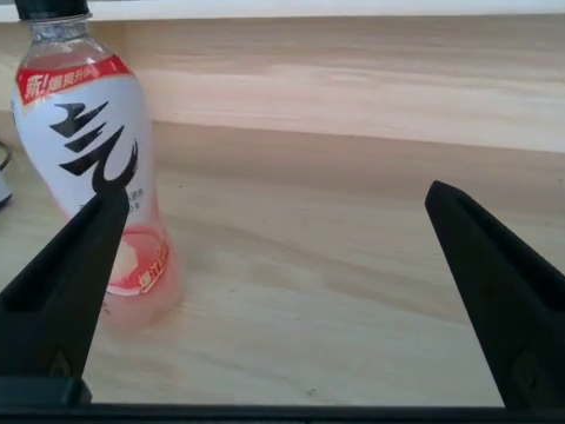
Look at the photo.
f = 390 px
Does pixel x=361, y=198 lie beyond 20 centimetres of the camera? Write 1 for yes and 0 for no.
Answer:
1
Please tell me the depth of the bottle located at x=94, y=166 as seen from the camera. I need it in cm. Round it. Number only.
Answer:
18
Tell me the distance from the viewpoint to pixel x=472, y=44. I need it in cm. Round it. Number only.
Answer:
42
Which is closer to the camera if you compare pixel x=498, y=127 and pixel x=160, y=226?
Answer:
pixel x=160, y=226
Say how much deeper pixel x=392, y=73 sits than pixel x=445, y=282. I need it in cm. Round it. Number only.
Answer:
15
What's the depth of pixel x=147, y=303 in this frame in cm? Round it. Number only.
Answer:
24
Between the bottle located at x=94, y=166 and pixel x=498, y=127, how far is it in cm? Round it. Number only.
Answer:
45
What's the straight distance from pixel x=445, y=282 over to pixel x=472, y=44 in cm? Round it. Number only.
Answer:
26
